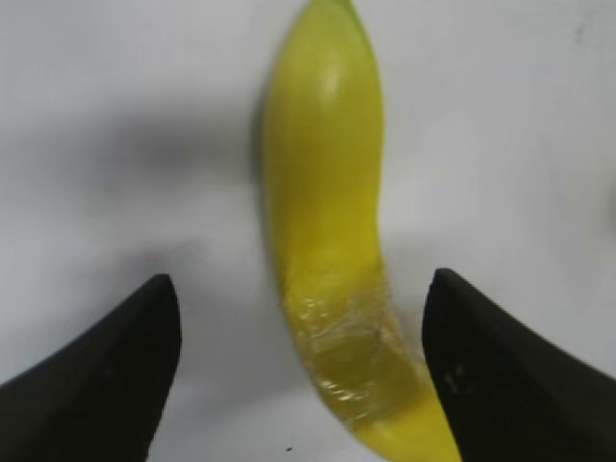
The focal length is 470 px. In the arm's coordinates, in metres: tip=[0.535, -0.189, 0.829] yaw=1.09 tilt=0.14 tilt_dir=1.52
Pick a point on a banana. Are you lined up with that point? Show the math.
Banana: pixel (332, 259)
Where the gripper would land: (298, 285)
Error right in the image ≈ 0.010 m
Error up in the image ≈ 0.006 m
Image right, in the arm's axes = (cos(yaw), sin(yaw)) = (cos(1.09), sin(1.09)) = (0.462, 0.887)
Image up, in the arm's axes = (-sin(yaw), cos(yaw)) = (-0.887, 0.462)
Move = error right × image right + error up × image up = 0.010 × (0.462, 0.887) + 0.006 × (-0.887, 0.462) = (-0.001, 0.012) m
Goal = tip + move = (0.535, -0.189) + (-0.001, 0.012) = (0.534, -0.177) m
Distance to move = √((-0.001)² + 0.012²) = 0.012 m
Lined up (within 0.02 m)? 0.012 < 0.02, so yes
